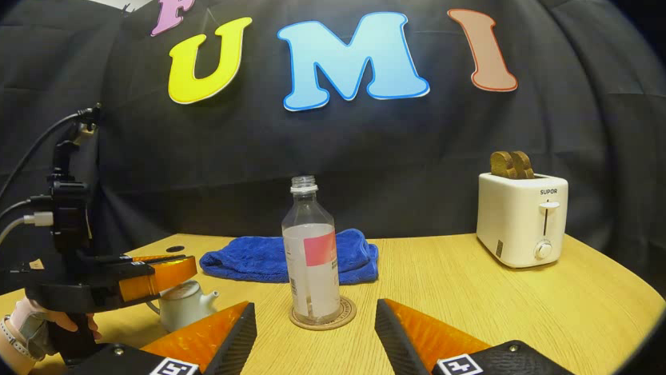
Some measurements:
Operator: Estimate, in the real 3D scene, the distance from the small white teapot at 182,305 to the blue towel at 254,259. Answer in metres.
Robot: 0.203
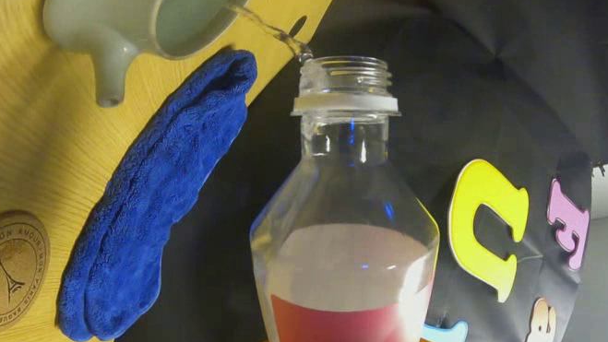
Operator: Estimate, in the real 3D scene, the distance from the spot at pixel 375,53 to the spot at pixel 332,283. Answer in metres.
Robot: 0.635
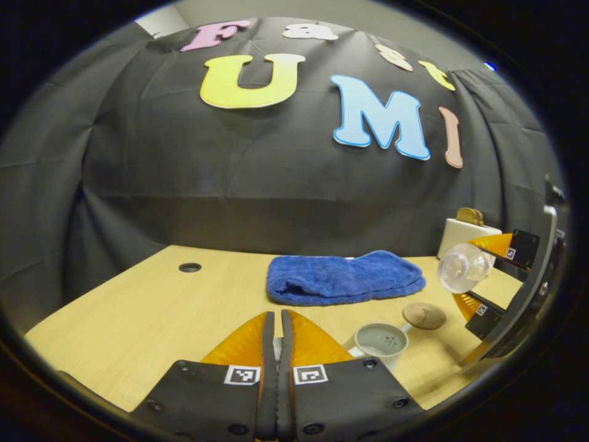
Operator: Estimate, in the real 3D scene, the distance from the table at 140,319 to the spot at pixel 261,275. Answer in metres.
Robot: 0.297
